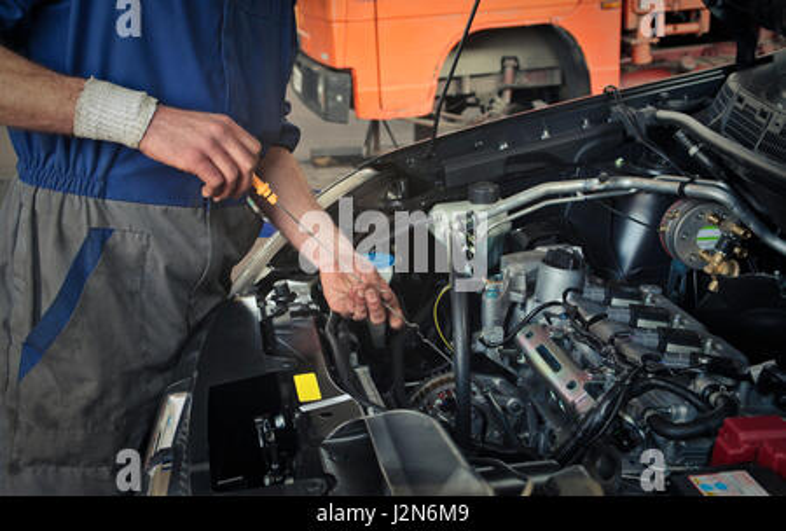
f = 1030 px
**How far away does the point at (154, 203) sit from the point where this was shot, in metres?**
It's 1.503 m away.

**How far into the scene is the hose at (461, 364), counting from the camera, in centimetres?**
That's 146.1 cm.

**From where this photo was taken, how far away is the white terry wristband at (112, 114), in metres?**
Roughly 1.316 m.

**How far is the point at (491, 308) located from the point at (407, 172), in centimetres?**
My estimate is 33.3 cm.

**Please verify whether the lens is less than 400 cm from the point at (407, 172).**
yes

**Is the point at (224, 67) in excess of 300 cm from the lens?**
no

